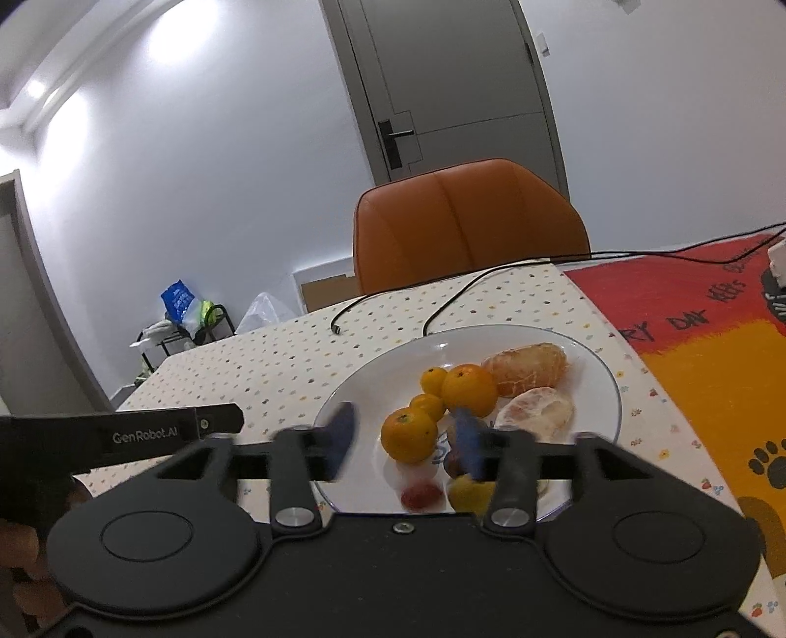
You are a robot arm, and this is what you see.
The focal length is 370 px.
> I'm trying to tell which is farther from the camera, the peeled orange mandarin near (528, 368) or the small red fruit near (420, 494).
the peeled orange mandarin
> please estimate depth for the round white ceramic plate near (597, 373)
around 22.2 cm
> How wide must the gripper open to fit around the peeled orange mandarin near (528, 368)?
around 3.2 cm
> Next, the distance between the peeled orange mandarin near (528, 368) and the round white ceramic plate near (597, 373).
around 5.1 cm
